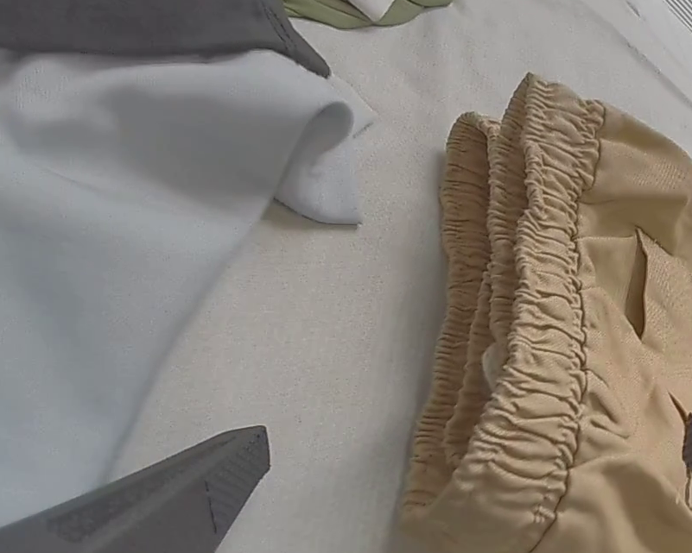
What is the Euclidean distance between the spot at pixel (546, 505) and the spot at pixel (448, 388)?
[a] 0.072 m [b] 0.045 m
b

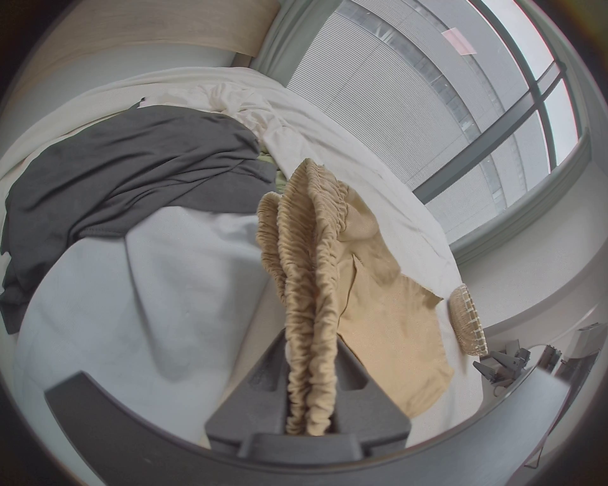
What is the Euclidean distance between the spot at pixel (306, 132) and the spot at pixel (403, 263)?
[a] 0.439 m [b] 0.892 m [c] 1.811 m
a

